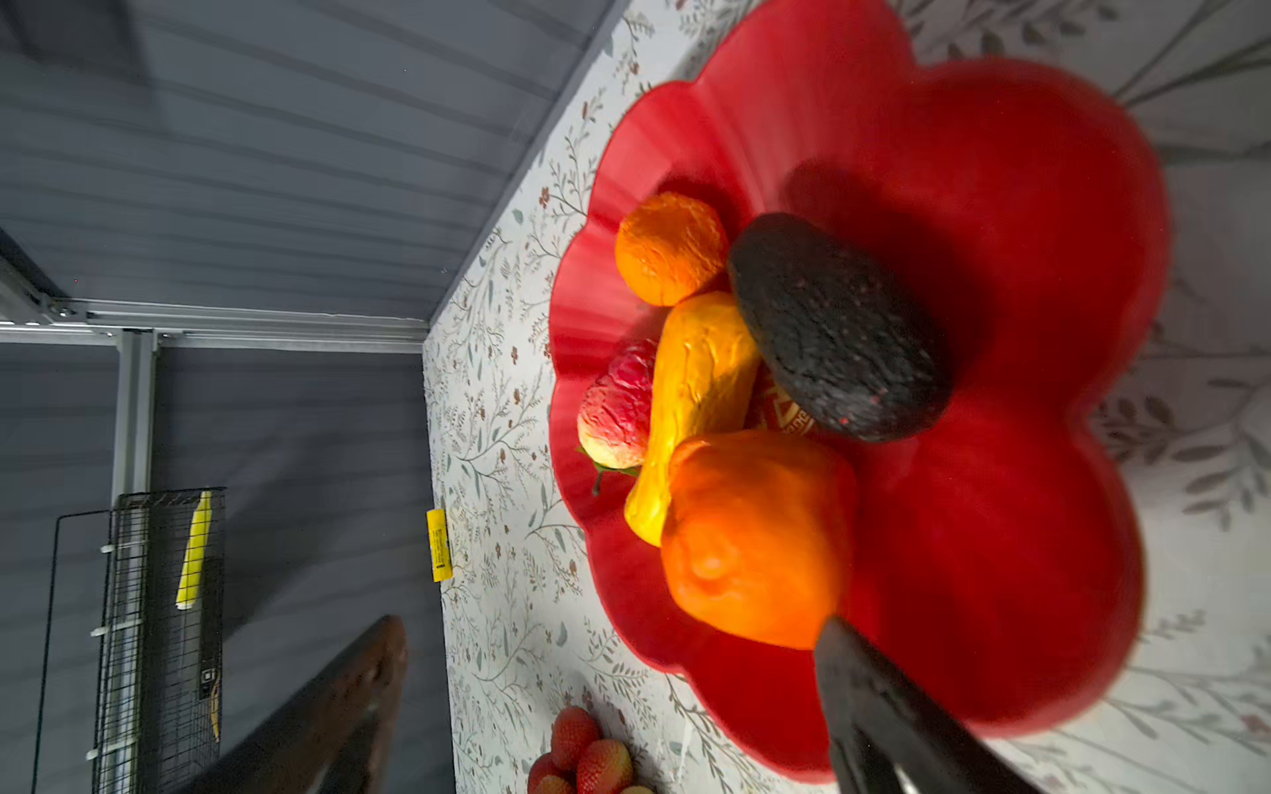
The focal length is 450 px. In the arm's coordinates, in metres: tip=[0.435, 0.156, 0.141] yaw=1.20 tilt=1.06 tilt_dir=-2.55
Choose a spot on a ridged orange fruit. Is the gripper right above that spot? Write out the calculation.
Ridged orange fruit: pixel (756, 544)
Where the gripper would land: (806, 569)
Offset right in the picture ≈ -0.008 m
Offset up in the picture ≈ 0.008 m
Picture right, in the arm's axes = (cos(yaw), sin(yaw)) = (cos(1.20), sin(1.20)) = (0.362, 0.932)
Picture up, in the arm's axes = (-sin(yaw), cos(yaw)) = (-0.932, 0.362)
Move = offset right * picture right + offset up * picture up = -0.008 * (0.362, 0.932) + 0.008 * (-0.932, 0.362) = (-0.010, -0.005) m
New position = tip + move = (0.435, 0.156) + (-0.010, -0.005) = (0.425, 0.151) m
Distance to move = sqrt((-0.010)^2 + (-0.005)^2) = 0.011 m
Lined up (within 0.02 m)? 0.011 < 0.02, so yes
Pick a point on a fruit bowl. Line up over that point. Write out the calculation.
Fruit bowl: pixel (998, 274)
Where the gripper would land: (806, 569)
Offset right in the picture ≈ 0.043 m
Offset up in the picture ≈ 0.081 m
Picture right, in the arm's axes = (cos(yaw), sin(yaw)) = (cos(1.20), sin(1.20)) = (0.362, 0.932)
Picture up, in the arm's axes = (-sin(yaw), cos(yaw)) = (-0.932, 0.362)
Move = offset right * picture right + offset up * picture up = 0.043 * (0.362, 0.932) + 0.081 * (-0.932, 0.362) = (-0.060, 0.069) m
New position = tip + move = (0.435, 0.156) + (-0.060, 0.069) = (0.375, 0.225) m
Distance to move = sqrt((-0.060)^2 + 0.069^2) = 0.091 m
Lined up already (within 0.02 m)? 0.091 >= 0.02, so no
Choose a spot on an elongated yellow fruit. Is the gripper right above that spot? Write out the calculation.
Elongated yellow fruit: pixel (694, 384)
Where the gripper would land: (806, 569)
Offset right in the picture ≈ -0.055 m
Offset up in the picture ≈ 0.057 m
Picture right, in the arm's axes = (cos(yaw), sin(yaw)) = (cos(1.20), sin(1.20)) = (0.362, 0.932)
Picture up, in the arm's axes = (-sin(yaw), cos(yaw)) = (-0.932, 0.362)
Move = offset right * picture right + offset up * picture up = -0.055 * (0.362, 0.932) + 0.057 * (-0.932, 0.362) = (-0.073, -0.031) m
New position = tip + move = (0.435, 0.156) + (-0.073, -0.031) = (0.362, 0.125) m
Distance to move = sqrt((-0.073)^2 + (-0.031)^2) = 0.079 m
Lined up (within 0.02 m)? 0.079 >= 0.02, so no
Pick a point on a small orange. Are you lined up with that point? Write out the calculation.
Small orange: pixel (671, 247)
Where the gripper would land: (806, 569)
Offset right in the picture ≈ -0.068 m
Offset up in the picture ≈ 0.116 m
Picture right, in the arm's axes = (cos(yaw), sin(yaw)) = (cos(1.20), sin(1.20)) = (0.362, 0.932)
Picture up, in the arm's axes = (-sin(yaw), cos(yaw)) = (-0.932, 0.362)
Move = offset right * picture right + offset up * picture up = -0.068 * (0.362, 0.932) + 0.116 * (-0.932, 0.362) = (-0.133, -0.021) m
New position = tip + move = (0.435, 0.156) + (-0.133, -0.021) = (0.302, 0.135) m
Distance to move = sqrt((-0.133)^2 + (-0.021)^2) = 0.135 m
Lined up (within 0.02 m)? 0.135 >= 0.02, so no
